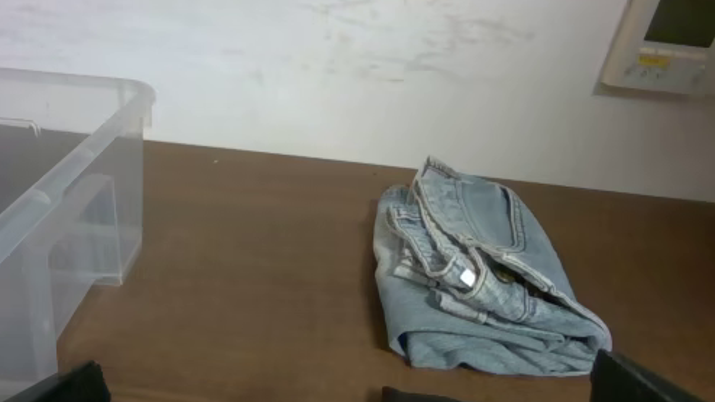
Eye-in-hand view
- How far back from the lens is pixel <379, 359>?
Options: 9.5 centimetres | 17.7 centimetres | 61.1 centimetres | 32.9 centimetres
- 32.9 centimetres
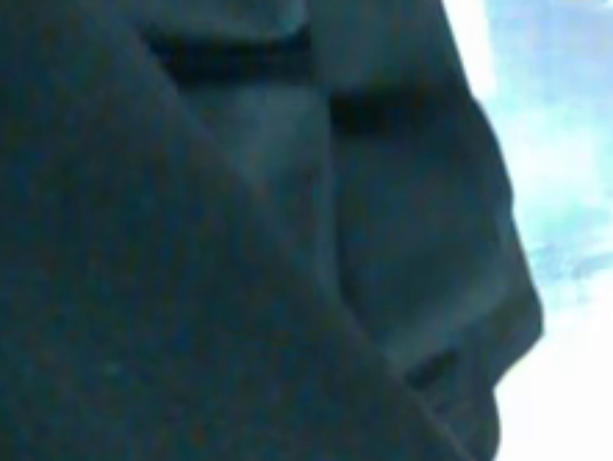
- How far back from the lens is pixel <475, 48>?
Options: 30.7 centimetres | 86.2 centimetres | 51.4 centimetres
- 30.7 centimetres
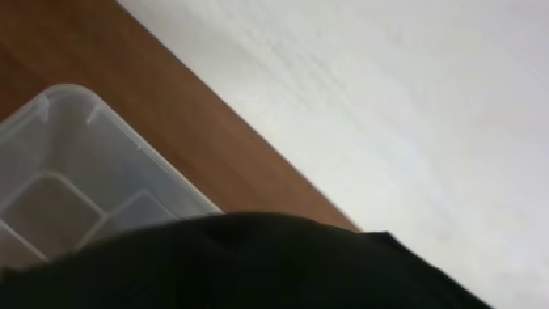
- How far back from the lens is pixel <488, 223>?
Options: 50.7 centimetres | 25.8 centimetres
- 50.7 centimetres
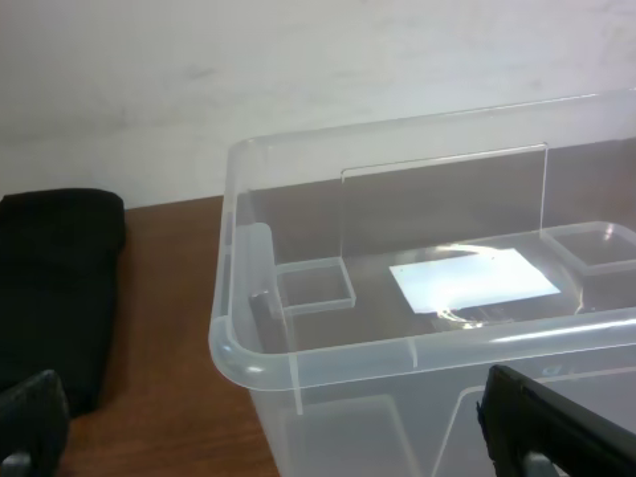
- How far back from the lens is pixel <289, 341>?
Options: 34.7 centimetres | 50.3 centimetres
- 34.7 centimetres
